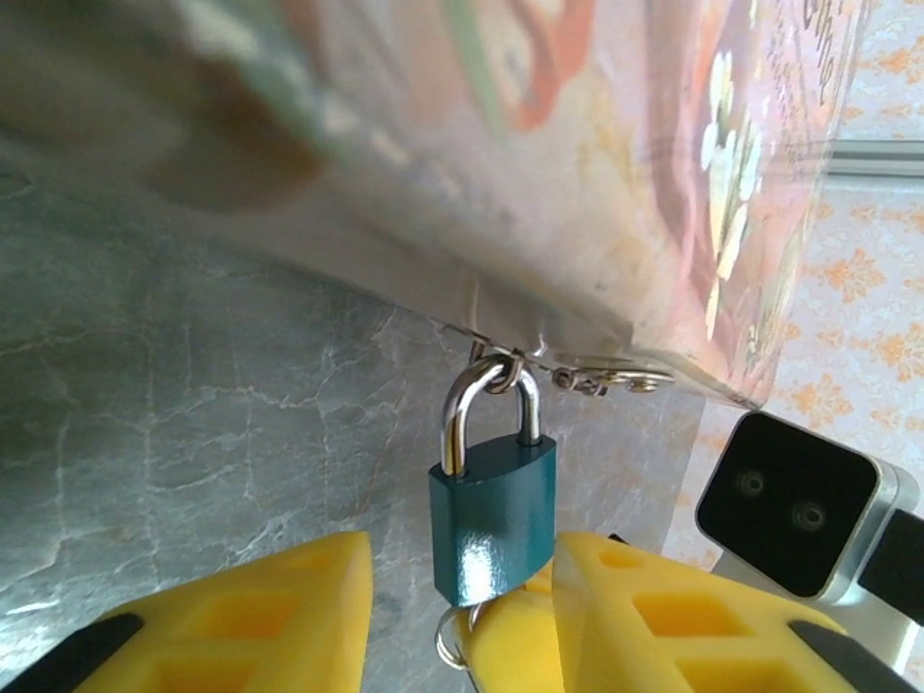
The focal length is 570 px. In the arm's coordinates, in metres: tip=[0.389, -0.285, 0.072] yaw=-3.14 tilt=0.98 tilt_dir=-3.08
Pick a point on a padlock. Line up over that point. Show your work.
Padlock: at (493, 490)
Where the gripper would land: (444, 549)
Error right in the picture ≈ 0.007 m
Error up in the picture ≈ 0.010 m
Picture right, in the arm's axes = (cos(yaw), sin(yaw)) = (cos(-3.14), sin(-3.14)) = (-1.000, -0.002)
Picture up, in the arm's axes = (-sin(yaw), cos(yaw)) = (0.002, -1.000)
Move = error right * picture right + error up * picture up = 0.007 * (-1.000, -0.002) + 0.010 * (0.002, -1.000) = (-0.007, -0.010) m
Goal = tip + move = (0.389, -0.285) + (-0.007, -0.010) = (0.382, -0.295) m
Distance to move = sqrt((-0.007)^2 + (-0.010)^2) = 0.012 m
Lined up already (within 0.02 m)? 0.012 < 0.02, so yes
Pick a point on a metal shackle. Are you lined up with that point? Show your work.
Metal shackle: at (472, 381)
Where the gripper would land: (444, 549)
Error right in the picture ≈ 0.010 m
Error up in the picture ≈ 0.027 m
Picture right, in the arm's axes = (cos(yaw), sin(yaw)) = (cos(-3.14), sin(-3.14)) = (-1.000, -0.002)
Picture up, in the arm's axes = (-sin(yaw), cos(yaw)) = (0.002, -1.000)
Move = error right * picture right + error up * picture up = 0.010 * (-1.000, -0.002) + 0.027 * (0.002, -1.000) = (-0.010, -0.027) m
Goal = tip + move = (0.389, -0.285) + (-0.010, -0.027) = (0.379, -0.312) m
Distance to move = sqrt((-0.010)^2 + (-0.027)^2) = 0.029 m
Lined up (within 0.02 m)? 0.029 >= 0.02, so no
